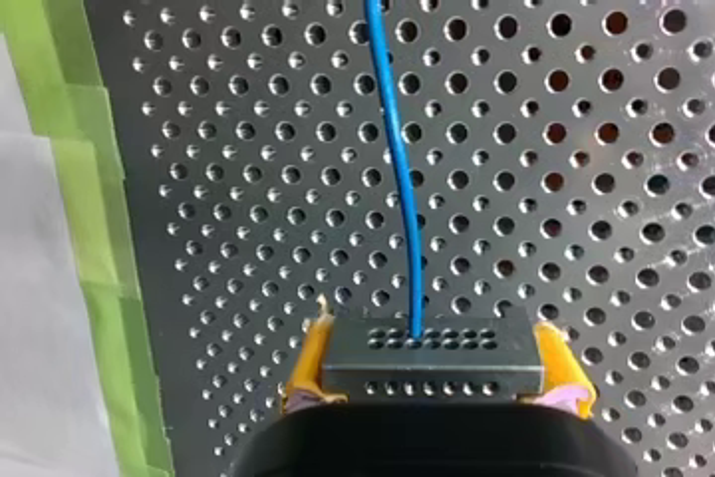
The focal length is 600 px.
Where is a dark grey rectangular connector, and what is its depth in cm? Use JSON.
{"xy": [471, 362], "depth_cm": 11.0}
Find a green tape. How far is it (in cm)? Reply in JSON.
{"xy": [56, 70], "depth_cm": 29.2}
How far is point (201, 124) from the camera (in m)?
0.28
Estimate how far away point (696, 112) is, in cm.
22.8
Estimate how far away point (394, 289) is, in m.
0.29
